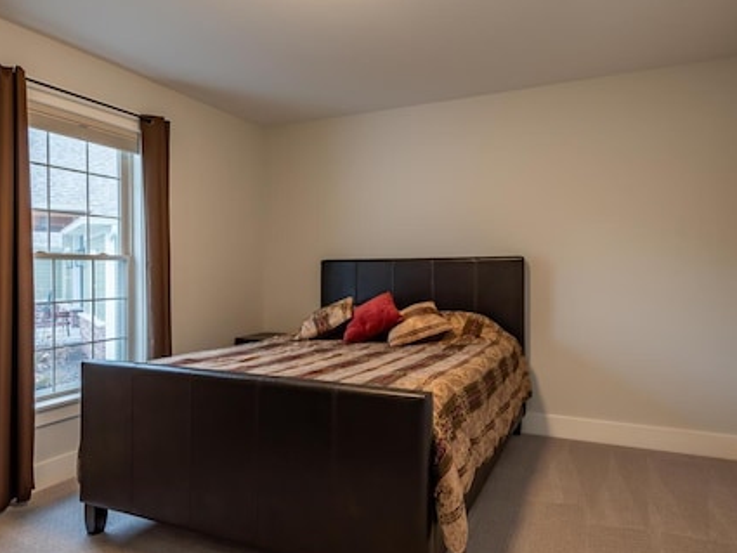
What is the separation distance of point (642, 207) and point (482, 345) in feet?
4.72

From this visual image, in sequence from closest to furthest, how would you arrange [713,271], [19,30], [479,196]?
1. [19,30]
2. [713,271]
3. [479,196]

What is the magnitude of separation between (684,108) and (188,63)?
10.2 ft

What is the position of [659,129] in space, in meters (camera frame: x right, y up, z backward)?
(1.87, 0.94, -3.34)

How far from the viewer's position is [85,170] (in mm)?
3056

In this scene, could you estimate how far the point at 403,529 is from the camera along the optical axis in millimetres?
1599

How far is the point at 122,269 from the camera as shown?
3.25m

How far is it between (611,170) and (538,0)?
1410 millimetres

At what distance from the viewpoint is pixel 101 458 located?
84.5 inches

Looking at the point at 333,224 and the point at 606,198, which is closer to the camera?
the point at 606,198

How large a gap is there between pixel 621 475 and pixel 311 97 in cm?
322

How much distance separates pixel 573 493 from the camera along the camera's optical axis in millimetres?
2649

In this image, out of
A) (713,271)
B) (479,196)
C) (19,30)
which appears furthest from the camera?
(479,196)

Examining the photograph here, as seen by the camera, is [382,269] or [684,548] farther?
[382,269]

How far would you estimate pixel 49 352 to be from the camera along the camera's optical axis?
284 centimetres

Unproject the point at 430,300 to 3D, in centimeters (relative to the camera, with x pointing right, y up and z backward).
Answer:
(46, -19, -379)

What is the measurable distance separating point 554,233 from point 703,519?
1.91m

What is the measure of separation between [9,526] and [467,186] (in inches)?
134

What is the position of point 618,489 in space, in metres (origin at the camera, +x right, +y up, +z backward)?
(1.33, -1.14, -2.69)

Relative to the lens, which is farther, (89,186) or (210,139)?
(210,139)

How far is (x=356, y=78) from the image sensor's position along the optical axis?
342 centimetres

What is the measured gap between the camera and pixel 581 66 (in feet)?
10.8

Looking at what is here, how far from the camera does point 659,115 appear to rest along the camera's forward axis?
10.9ft
